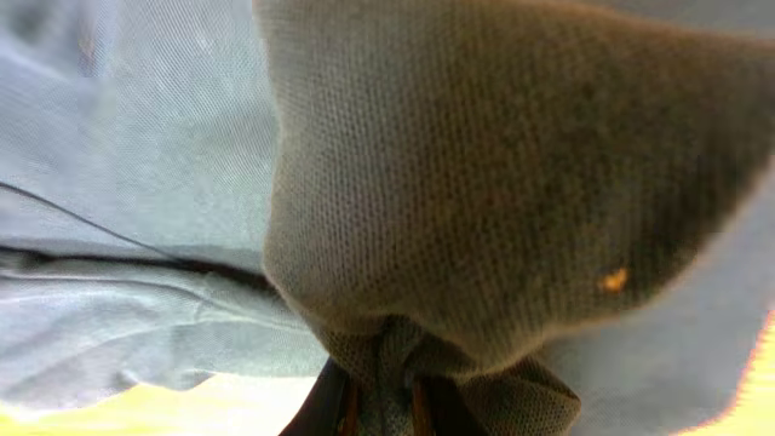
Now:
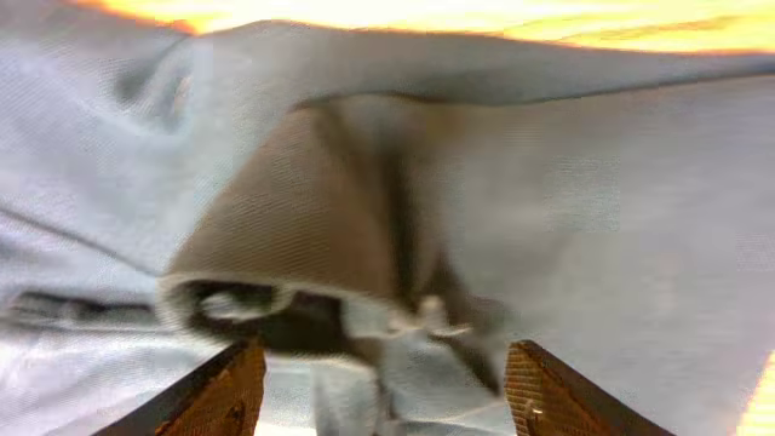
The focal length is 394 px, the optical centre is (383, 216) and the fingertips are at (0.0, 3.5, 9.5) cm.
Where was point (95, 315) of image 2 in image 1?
[43, 264]
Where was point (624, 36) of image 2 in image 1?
out of view
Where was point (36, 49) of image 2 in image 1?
out of view
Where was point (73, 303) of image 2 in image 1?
[22, 253]
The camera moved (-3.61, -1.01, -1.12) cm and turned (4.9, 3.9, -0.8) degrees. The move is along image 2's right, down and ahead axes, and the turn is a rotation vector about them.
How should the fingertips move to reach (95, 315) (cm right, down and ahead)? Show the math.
In image 1: (43, 264)
Lens distortion: small
Without the rotation = (43, 264) rotated by (-4.9, -3.9, 0.8) degrees = (-13, 298)
Parallax in x = -13 − 95 = -108 px
Pixels from centre = -13 − 383 = -396 px
Depth = (focal length × move right − pixels from centre × move ahead) / parallax = (394 × (-3.61) − (-396) × (-1.12)) / (-108) = (-1422.34 − 443.52) / (-108) = -1865.86 / (-108) = 17.3 cm
Right of the camera ≈ -12.9 cm
Down from the camera ≈ 4.4 cm
From the fingertips = (right, down, depth) − fingertips = (-12.9, 4.4, 17.3) − (0.0, 3.5, 9.5) = (-12.9, 0.9, 7.8) cm
Between the fingers? no
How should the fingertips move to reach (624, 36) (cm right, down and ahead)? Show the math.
In image 1: out of view, so can't triangulate
Depth by eye ≈ 14.2 cm
Right of the camera = (x − centre x) × depth / focal length = (624 − 383) × 14.2 / 394 = 8.7 cm
Down from the camera = (y − centre y) × depth / focal length = (36 − 216) × 14.2 / 394 = -6.5 cm
From the fingertips = (right, down, depth) − fingertips = (8.7, -6.5, 14.2) − (0.0, 3.5, 9.5) = (8.7, -10.0, 4.7) cm
Between the fingers? no
